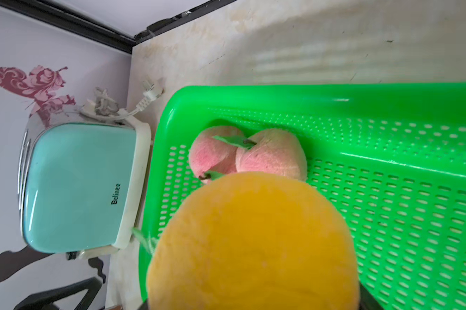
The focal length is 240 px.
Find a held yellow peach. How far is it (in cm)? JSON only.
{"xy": [255, 276], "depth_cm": 6.7}
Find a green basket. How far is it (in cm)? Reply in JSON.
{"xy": [438, 107], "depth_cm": 11.9}
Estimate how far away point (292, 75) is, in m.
0.291
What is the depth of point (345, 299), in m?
0.069
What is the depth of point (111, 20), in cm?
58.1
